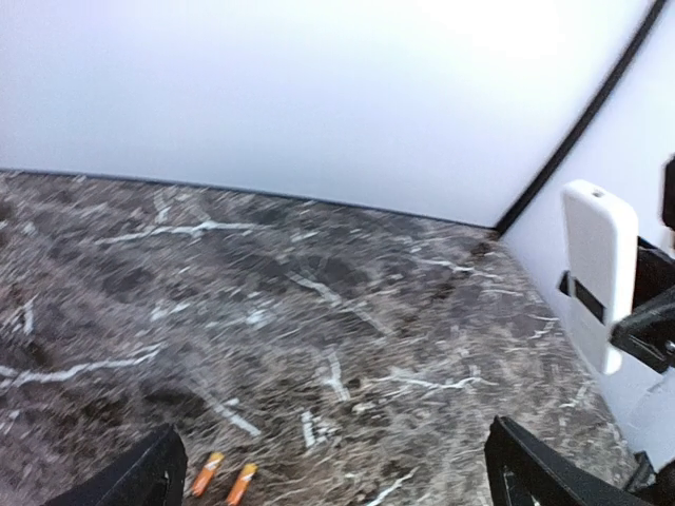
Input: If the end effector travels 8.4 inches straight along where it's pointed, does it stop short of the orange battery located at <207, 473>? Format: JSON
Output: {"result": false}
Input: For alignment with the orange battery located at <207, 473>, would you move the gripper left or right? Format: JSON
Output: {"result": "left"}
